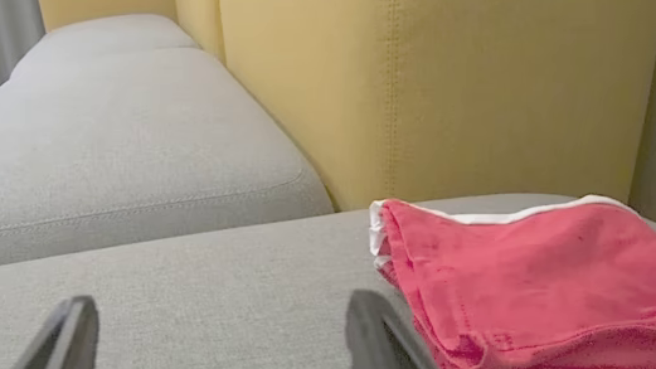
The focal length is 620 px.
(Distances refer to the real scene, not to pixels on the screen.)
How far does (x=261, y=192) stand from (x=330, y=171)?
106mm

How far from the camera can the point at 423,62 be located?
63.8 cm

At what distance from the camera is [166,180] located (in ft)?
2.227

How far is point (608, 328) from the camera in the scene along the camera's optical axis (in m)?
0.261

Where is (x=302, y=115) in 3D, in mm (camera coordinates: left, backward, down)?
(36, -858, -92)

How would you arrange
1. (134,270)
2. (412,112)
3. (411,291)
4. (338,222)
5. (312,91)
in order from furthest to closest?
(312,91) → (412,112) → (338,222) → (134,270) → (411,291)

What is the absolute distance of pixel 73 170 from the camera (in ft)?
2.285

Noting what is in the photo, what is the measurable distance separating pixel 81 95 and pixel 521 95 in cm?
74.0

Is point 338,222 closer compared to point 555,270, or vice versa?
point 555,270

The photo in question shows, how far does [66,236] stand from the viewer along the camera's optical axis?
0.623 m

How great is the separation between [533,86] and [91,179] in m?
0.473

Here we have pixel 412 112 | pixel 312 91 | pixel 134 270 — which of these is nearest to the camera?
pixel 134 270

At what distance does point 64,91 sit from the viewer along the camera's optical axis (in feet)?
3.628

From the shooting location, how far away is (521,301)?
0.291m

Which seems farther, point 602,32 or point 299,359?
point 602,32

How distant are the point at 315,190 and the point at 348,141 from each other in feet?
0.217

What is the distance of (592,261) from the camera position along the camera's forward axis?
333 mm

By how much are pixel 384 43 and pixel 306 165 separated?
18.3 cm

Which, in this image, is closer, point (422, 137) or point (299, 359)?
point (299, 359)

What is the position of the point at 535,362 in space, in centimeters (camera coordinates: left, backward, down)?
(-7.9, -25.0, 6.9)

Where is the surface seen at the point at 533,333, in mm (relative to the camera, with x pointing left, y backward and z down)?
(-83, -266, 61)

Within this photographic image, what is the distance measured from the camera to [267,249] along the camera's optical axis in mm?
435

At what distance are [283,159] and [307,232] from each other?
29.6 centimetres
